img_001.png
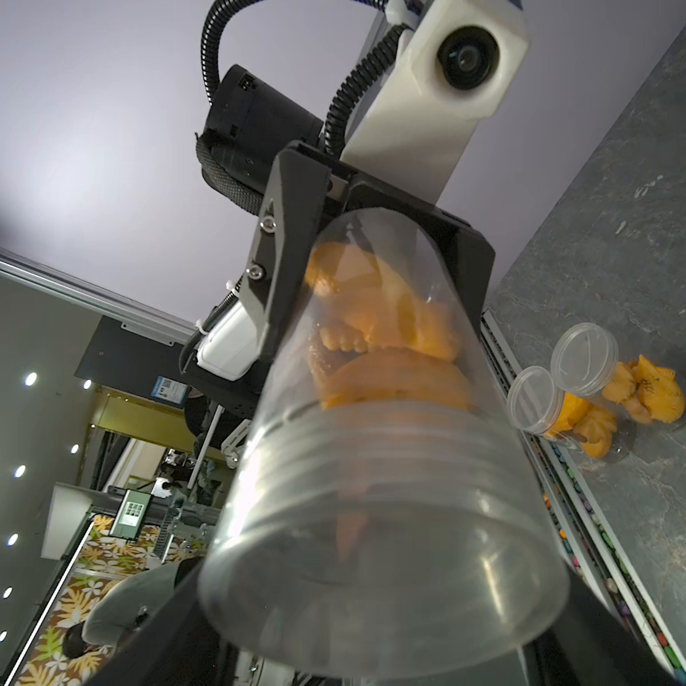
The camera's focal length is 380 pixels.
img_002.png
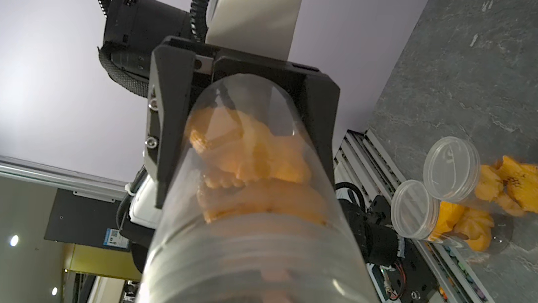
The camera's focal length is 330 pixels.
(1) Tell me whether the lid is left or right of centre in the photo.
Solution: right
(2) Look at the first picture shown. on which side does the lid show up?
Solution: right
